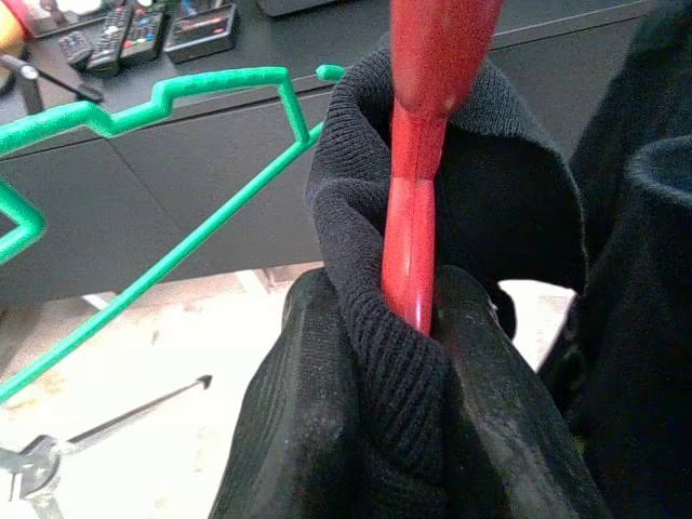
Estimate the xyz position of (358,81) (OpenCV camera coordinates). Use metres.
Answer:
(0.002, -0.041, 0.100)

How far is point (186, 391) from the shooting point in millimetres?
845

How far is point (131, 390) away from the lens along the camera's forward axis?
880 millimetres

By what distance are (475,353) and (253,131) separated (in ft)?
1.53

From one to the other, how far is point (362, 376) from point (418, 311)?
0.047ft

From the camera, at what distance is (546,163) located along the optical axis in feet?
0.31

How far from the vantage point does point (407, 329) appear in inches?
2.52

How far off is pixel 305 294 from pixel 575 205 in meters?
0.07

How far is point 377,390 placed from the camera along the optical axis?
0.204 ft

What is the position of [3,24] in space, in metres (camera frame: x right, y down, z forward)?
(-0.529, -0.360, 0.666)

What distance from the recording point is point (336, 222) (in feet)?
0.29

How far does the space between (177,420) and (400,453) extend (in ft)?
2.86

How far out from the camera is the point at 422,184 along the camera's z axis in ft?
0.25

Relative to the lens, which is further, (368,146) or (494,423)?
(368,146)

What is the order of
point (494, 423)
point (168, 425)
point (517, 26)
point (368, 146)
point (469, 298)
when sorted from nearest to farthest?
point (494, 423) → point (469, 298) → point (368, 146) → point (517, 26) → point (168, 425)

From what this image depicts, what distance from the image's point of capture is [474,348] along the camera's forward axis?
0.06 meters

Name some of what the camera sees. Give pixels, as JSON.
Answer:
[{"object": "red hanger", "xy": [417, 216]}]

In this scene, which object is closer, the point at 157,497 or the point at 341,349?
the point at 341,349
